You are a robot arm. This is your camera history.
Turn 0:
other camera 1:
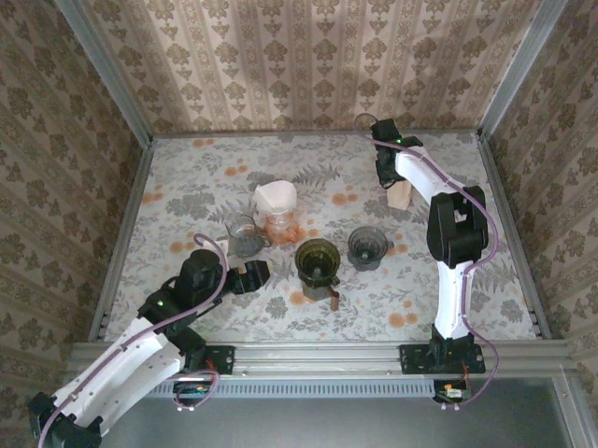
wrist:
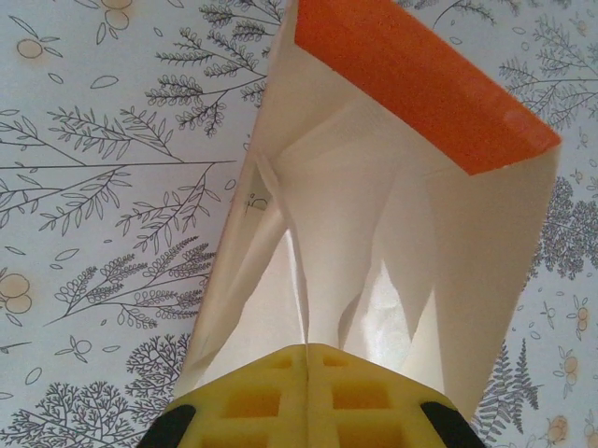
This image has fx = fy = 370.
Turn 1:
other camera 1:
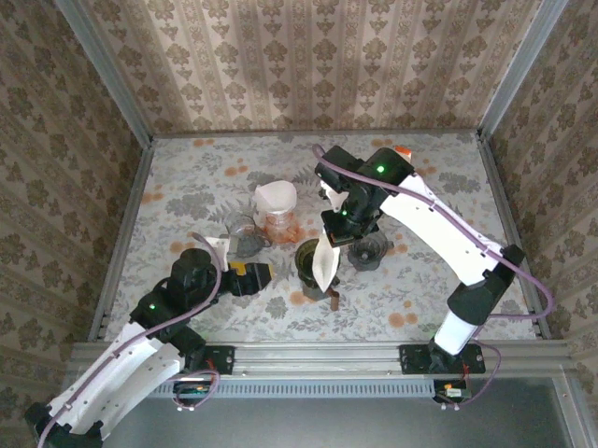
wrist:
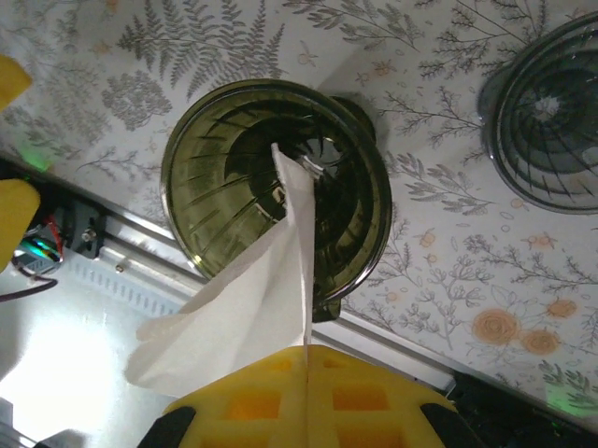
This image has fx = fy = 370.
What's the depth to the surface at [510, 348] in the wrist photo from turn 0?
23.6 centimeters
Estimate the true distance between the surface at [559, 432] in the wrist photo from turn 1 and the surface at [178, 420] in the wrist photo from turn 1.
43.1 centimeters
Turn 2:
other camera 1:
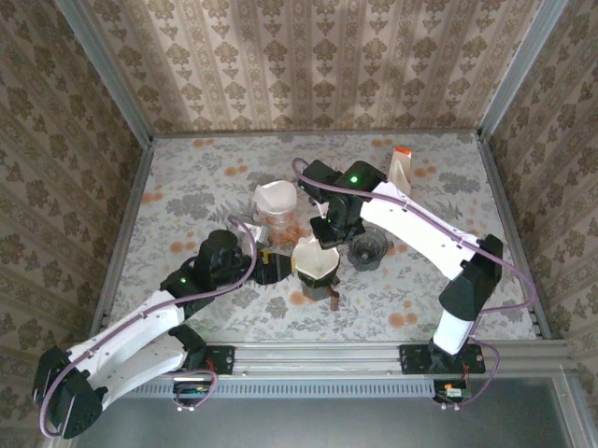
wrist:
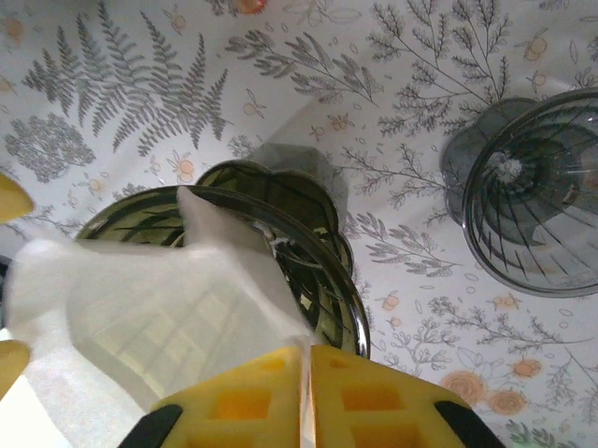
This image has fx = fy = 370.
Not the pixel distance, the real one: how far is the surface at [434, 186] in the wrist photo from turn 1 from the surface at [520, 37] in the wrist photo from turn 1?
12.0 centimeters
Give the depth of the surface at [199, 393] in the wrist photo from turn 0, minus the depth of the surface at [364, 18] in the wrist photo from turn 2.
-16.6 centimeters
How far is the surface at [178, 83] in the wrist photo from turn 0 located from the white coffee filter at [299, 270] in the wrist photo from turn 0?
10.6 centimeters
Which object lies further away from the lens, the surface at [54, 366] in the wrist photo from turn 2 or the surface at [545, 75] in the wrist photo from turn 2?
the surface at [545, 75] in the wrist photo from turn 2
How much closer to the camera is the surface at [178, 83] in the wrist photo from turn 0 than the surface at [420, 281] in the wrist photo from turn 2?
11.9 centimeters
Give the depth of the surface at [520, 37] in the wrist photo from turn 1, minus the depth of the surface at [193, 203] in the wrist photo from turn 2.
14.6 centimeters
